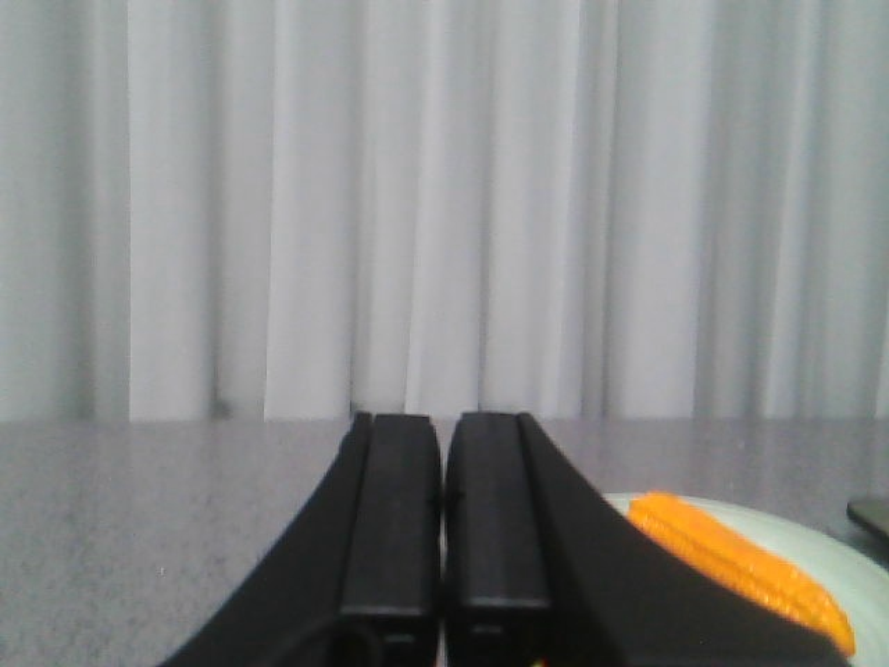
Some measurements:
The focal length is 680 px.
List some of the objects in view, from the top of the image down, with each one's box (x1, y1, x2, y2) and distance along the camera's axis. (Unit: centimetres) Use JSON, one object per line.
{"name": "white curtain", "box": [0, 0, 889, 420], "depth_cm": 71.8}
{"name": "orange toy carrot", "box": [628, 492, 856, 656], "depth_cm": 36.0}
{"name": "light green plate", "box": [606, 493, 889, 667], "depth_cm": 36.0}

